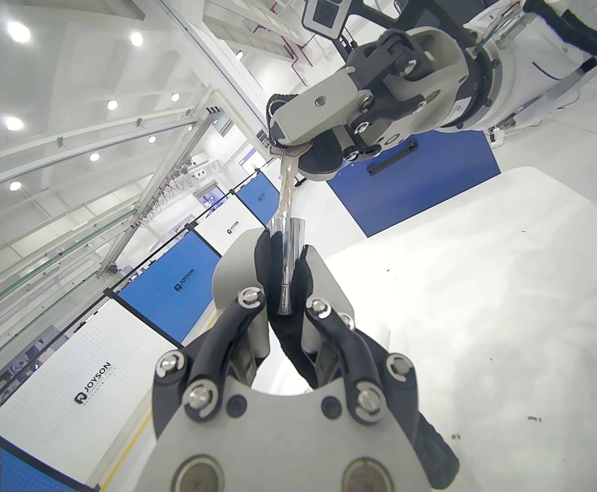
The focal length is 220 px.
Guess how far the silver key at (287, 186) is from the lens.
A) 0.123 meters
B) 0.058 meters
A) 0.123 meters
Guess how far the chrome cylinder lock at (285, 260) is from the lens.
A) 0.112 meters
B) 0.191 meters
A) 0.112 meters
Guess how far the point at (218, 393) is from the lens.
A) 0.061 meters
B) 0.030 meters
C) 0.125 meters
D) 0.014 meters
A) 0.061 meters
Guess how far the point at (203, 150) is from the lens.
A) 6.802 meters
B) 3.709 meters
A) 6.802 meters
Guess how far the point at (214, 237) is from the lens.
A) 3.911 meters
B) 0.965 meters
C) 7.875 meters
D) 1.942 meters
A) 3.911 meters
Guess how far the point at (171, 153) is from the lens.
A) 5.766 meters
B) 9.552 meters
A) 5.766 meters
